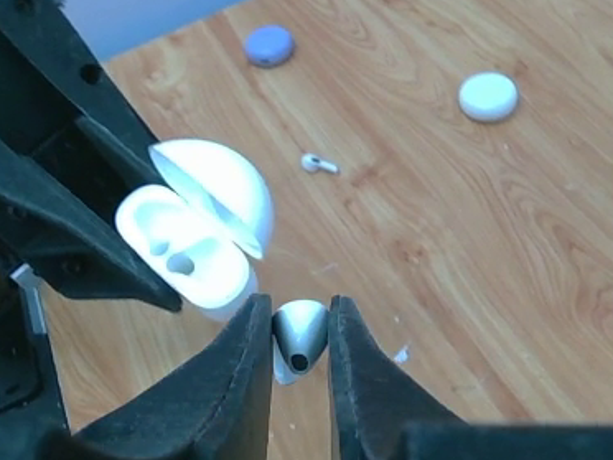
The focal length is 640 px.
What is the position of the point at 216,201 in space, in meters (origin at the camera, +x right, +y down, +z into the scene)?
(-0.025, -0.008, 0.180)

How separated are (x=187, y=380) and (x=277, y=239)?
422mm

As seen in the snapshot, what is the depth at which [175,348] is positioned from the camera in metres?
0.473

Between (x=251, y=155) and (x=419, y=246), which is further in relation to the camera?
(x=251, y=155)

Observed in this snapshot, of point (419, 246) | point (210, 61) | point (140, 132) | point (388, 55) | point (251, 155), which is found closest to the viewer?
point (140, 132)

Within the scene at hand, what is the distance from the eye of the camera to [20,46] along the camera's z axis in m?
0.223

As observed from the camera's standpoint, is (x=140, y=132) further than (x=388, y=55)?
No

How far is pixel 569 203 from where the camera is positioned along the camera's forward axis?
0.480 m

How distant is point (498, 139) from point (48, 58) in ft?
1.310

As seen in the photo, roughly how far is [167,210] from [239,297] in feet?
0.112

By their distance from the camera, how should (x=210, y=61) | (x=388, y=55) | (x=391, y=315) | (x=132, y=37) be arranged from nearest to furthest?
(x=391, y=315) → (x=388, y=55) → (x=210, y=61) → (x=132, y=37)

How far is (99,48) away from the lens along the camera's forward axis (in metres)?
0.739

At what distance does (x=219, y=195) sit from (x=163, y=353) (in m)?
0.320

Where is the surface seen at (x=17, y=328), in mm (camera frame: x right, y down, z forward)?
(-222, 76, 500)

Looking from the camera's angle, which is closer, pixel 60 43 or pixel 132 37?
pixel 60 43

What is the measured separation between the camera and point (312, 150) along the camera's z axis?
1.869ft

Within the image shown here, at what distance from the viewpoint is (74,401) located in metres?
0.463

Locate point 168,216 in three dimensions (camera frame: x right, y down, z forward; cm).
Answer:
(-4.0, -0.4, 19.0)

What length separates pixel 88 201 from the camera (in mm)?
258

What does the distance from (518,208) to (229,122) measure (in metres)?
0.280

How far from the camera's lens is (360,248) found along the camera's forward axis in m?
0.494

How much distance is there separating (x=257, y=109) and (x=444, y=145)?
0.608ft

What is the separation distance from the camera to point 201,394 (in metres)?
0.089
